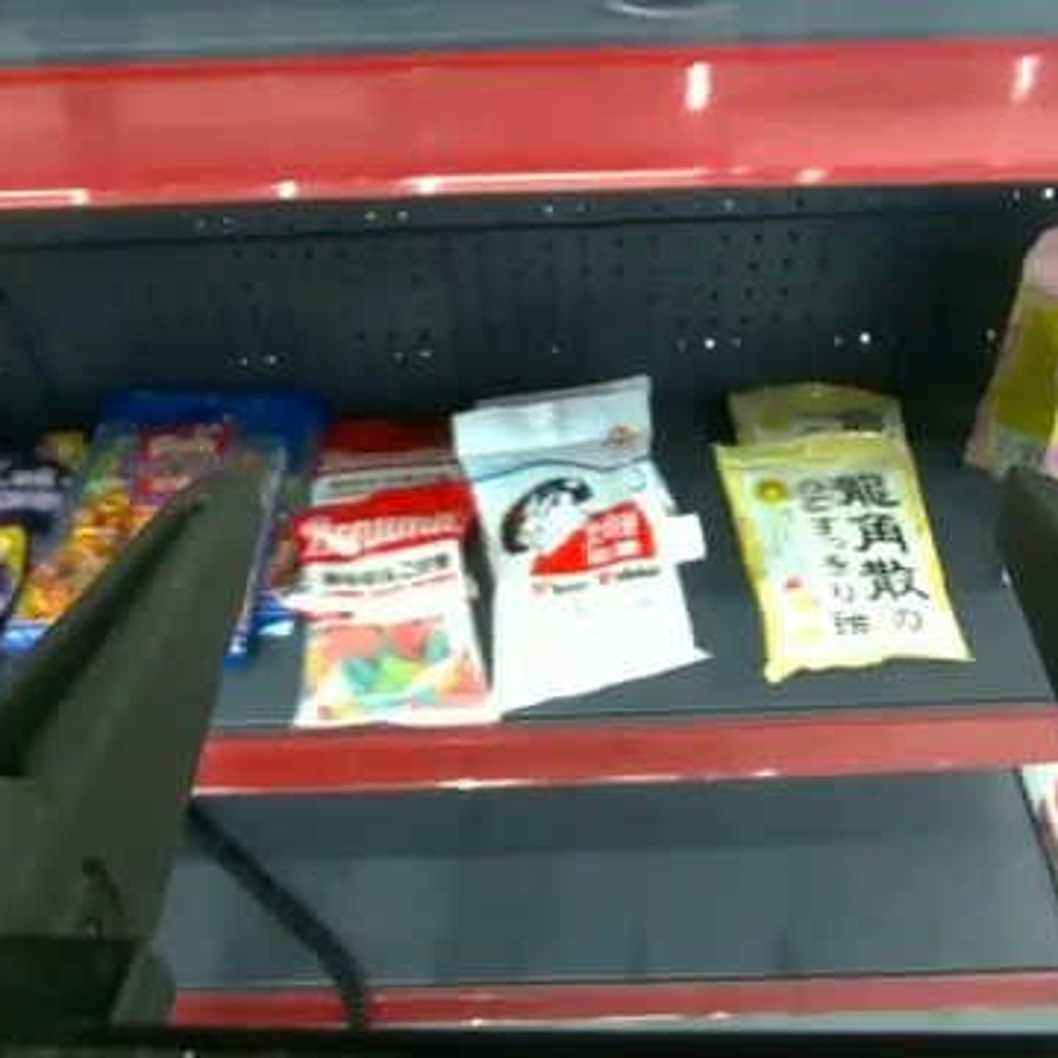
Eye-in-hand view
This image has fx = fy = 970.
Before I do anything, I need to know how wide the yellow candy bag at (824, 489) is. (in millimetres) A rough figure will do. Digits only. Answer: 131
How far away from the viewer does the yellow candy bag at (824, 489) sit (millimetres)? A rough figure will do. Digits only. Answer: 688
